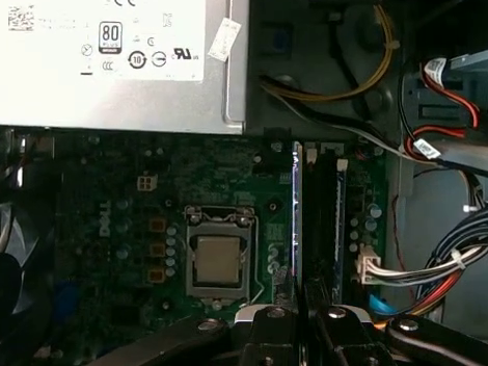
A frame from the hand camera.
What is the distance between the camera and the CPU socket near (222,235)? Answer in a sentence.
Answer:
The depth is 29.1 cm.
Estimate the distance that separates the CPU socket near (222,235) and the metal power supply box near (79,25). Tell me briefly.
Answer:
Around 18.4 cm, point to point.
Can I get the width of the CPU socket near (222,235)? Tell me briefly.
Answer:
Maybe 4.6 cm.
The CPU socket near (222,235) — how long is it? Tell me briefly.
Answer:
Best guess, 6.8 cm.
